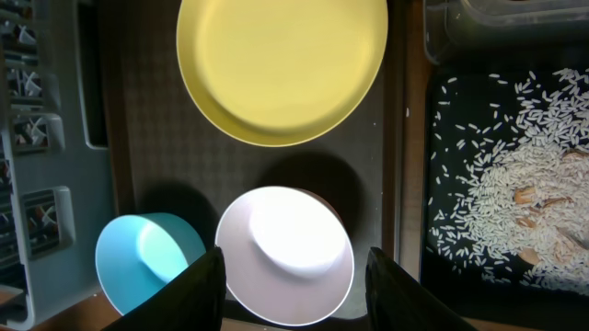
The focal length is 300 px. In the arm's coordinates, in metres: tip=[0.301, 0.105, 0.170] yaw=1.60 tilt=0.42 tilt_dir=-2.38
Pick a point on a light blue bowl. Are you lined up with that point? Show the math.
Light blue bowl: at (150, 245)
Spot straight below the gripper: (351, 181)
Offset right in the picture ≈ -0.223 m
Offset up in the picture ≈ -0.086 m
Picture right, in the arm's axes = (cos(yaw), sin(yaw)) = (cos(1.60), sin(1.60)) = (-0.029, 1.000)
Picture up, in the arm's axes = (-sin(yaw), cos(yaw)) = (-1.000, -0.029)
Move = offset right × picture right + offset up × picture up = -0.223 × (-0.029, 1.000) + (-0.086) × (-1.000, -0.029) = (0.092, -0.221) m
New position = tip + move = (0.301, 0.105) + (0.092, -0.221) = (0.393, -0.116) m
Length of the move = √(0.092² + (-0.221)²) = 0.239 m
Lined up (within 0.02 m)? 0.239 ≥ 0.02, so no
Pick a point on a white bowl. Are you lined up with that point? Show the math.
White bowl: at (282, 240)
Spot straight below the gripper: (351, 181)
Offset right in the picture ≈ -0.064 m
Offset up in the picture ≈ -0.061 m
Picture right, in the arm's axes = (cos(yaw), sin(yaw)) = (cos(1.60), sin(1.60)) = (-0.029, 1.000)
Picture up, in the arm's axes = (-sin(yaw), cos(yaw)) = (-1.000, -0.029)
Move = offset right × picture right + offset up × picture up = -0.064 × (-0.029, 1.000) + (-0.061) × (-1.000, -0.029) = (0.063, -0.062) m
New position = tip + move = (0.301, 0.105) + (0.063, -0.062) = (0.364, 0.043) m
Length of the move = √(0.063² + (-0.062)²) = 0.088 m
Lined up (within 0.02 m)? 0.088 ≥ 0.02, so no
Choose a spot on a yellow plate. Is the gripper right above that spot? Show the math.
Yellow plate: at (281, 56)
Spot straight below the gripper: (351, 181)
Offset right in the picture ≈ -0.063 m
Offset up in the picture ≈ 0.110 m
Picture right, in the arm's axes = (cos(yaw), sin(yaw)) = (cos(1.60), sin(1.60)) = (-0.029, 1.000)
Picture up, in the arm's axes = (-sin(yaw), cos(yaw)) = (-1.000, -0.029)
Move = offset right × picture right + offset up × picture up = -0.063 × (-0.029, 1.000) + 0.110 × (-1.000, -0.029) = (-0.108, -0.066) m
New position = tip + move = (0.301, 0.105) + (-0.108, -0.066) = (0.193, 0.039) m
Length of the move = √((-0.108)² + (-0.066)²) = 0.127 m
Lined up (within 0.02 m)? 0.127 ≥ 0.02, so no
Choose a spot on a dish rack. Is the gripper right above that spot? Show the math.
Dish rack: at (56, 189)
Spot straight below the gripper: (351, 181)
Offset right in the picture ≈ -0.271 m
Offset up in the picture ≈ -0.012 m
Picture right, in the arm's axes = (cos(yaw), sin(yaw)) = (cos(1.60), sin(1.60)) = (-0.029, 1.000)
Picture up, in the arm's axes = (-sin(yaw), cos(yaw)) = (-1.000, -0.029)
Move = offset right × picture right + offset up × picture up = -0.271 × (-0.029, 1.000) + (-0.012) × (-1.000, -0.029) = (0.020, -0.271) m
New position = tip + move = (0.301, 0.105) + (0.020, -0.271) = (0.321, -0.166) m
Length of the move = √(0.020² + (-0.271)²) = 0.272 m
Lined up (within 0.02 m)? 0.272 ≥ 0.02, so no
